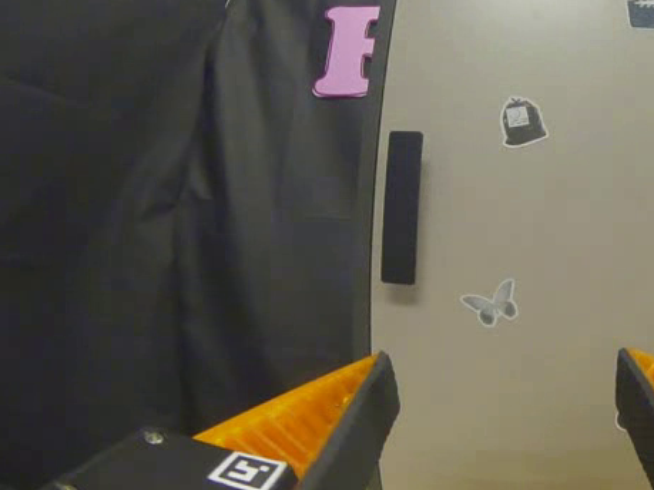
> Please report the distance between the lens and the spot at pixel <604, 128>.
about 12.8 in
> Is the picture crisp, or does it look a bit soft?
It looks a bit soft and grainy, with fine details slightly blurred.
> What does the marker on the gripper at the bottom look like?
It is a square black-and-white pattern with a white border, like a fiducial tag.
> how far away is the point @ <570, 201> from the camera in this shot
about 13.5 in
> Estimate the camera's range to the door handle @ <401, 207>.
about 14.9 in
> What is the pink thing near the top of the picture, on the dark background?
A letter F
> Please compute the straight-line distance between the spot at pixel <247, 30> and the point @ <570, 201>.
about 47.6 in
